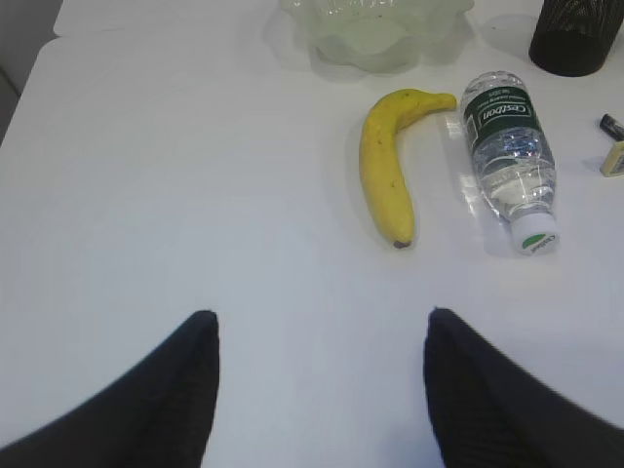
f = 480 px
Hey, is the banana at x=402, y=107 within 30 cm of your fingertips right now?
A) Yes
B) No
B
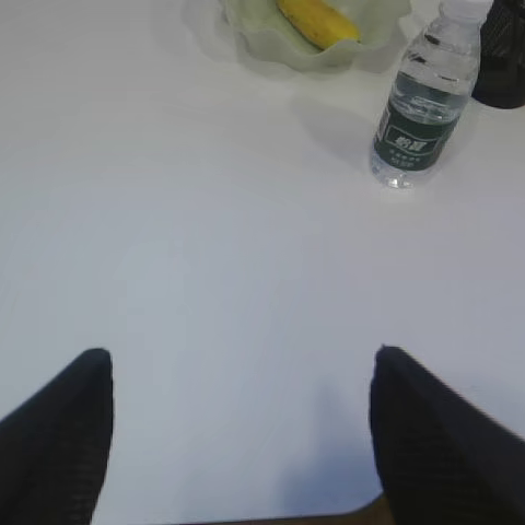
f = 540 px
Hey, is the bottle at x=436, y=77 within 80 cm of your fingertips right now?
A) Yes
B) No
A
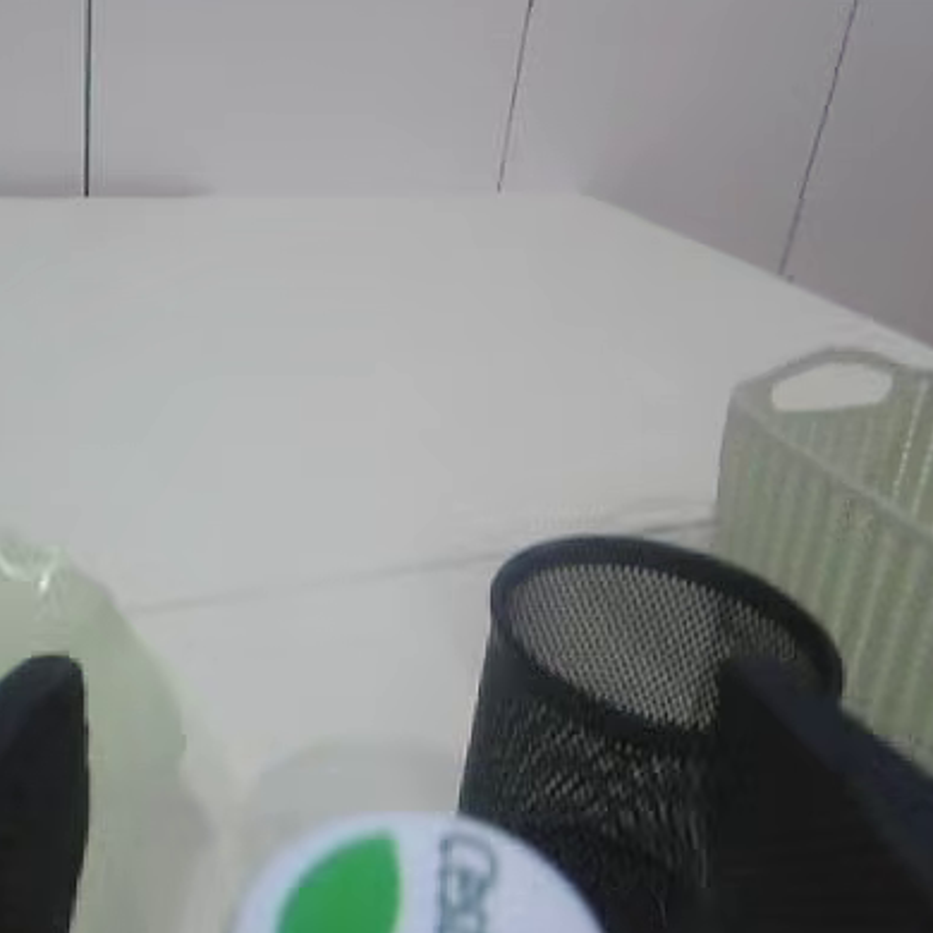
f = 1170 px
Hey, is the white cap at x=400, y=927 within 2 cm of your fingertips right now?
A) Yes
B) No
B
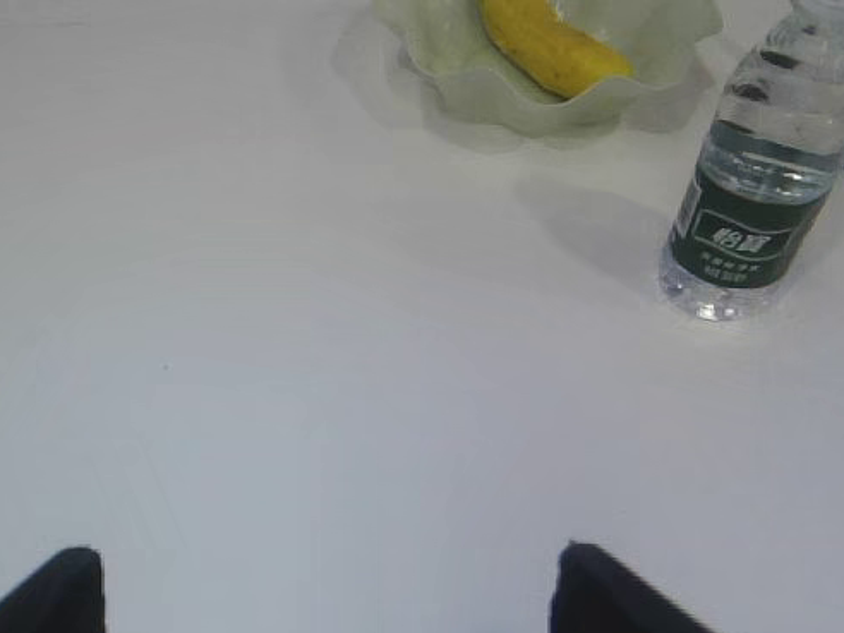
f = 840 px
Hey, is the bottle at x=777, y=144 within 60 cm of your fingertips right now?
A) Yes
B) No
A
